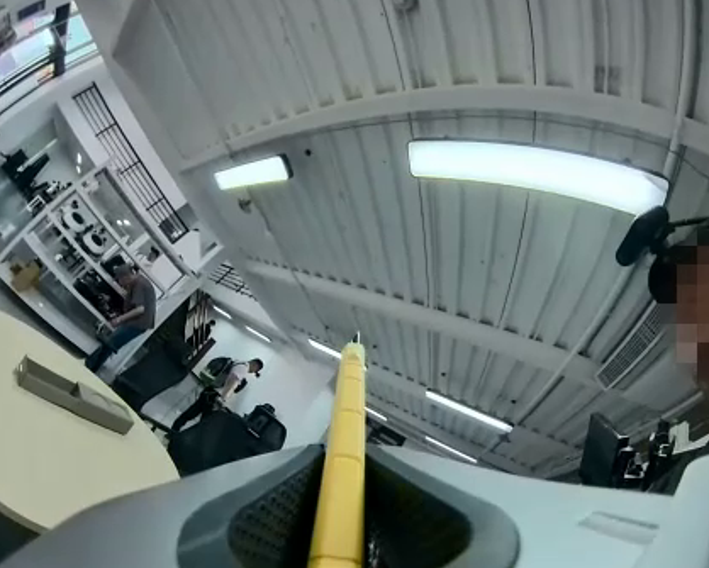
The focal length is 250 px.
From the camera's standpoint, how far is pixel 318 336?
5.282 meters

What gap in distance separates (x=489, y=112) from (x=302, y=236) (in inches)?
93.10

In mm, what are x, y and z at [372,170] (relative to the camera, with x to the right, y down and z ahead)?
(142, -892, 1959)

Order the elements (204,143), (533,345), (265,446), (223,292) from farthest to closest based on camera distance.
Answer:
(223,292), (204,143), (533,345), (265,446)

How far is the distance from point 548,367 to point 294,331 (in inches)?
190.39

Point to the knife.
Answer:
(343,445)

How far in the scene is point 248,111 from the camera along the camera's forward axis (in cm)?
209.9

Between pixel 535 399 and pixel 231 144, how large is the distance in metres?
4.015

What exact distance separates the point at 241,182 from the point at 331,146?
94.3cm

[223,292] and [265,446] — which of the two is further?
[223,292]

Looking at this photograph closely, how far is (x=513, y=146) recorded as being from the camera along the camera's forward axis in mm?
999

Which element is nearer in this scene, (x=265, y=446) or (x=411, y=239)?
(x=265, y=446)

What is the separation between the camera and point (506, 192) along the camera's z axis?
1.492m

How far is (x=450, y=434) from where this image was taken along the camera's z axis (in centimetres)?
500.2

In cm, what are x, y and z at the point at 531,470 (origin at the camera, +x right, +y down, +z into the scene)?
(378.5, 373.9, 391.0)

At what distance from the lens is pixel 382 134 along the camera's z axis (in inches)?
67.04

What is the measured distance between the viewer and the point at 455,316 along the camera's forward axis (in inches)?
99.39

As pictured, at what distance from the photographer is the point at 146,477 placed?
0.556m
